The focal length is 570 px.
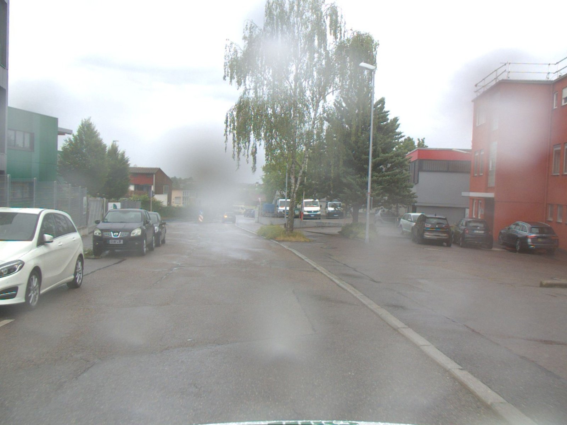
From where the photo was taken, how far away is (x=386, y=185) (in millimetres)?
32353

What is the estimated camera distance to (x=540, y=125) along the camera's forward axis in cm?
3475

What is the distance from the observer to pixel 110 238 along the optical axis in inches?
772

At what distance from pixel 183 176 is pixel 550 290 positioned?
60590mm

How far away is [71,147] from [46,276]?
42.3 m

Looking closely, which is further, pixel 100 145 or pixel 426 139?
pixel 426 139

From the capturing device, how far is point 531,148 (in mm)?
34921

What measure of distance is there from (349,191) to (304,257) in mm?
12480

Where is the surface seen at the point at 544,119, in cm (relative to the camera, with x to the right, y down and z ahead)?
(1583, -540, 3474)

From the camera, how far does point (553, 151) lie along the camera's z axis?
34325 millimetres

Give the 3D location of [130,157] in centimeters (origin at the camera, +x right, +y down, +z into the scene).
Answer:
(-1616, -554, 6046)

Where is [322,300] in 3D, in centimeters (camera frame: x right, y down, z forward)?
(69, 150, 1027)

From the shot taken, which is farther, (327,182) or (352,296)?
(327,182)

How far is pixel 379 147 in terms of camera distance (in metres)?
32.6

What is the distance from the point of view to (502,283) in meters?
13.7

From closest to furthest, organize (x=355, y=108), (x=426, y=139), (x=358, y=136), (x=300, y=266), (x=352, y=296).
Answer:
1. (x=352, y=296)
2. (x=300, y=266)
3. (x=355, y=108)
4. (x=358, y=136)
5. (x=426, y=139)

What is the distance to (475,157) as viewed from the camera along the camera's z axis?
42104 mm

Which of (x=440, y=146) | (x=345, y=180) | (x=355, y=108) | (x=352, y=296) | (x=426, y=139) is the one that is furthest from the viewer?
(x=426, y=139)

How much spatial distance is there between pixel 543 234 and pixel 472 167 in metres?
13.8

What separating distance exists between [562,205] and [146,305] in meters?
29.7

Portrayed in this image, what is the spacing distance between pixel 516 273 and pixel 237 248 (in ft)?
40.3

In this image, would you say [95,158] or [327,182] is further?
[95,158]

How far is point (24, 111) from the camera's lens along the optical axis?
4751 centimetres
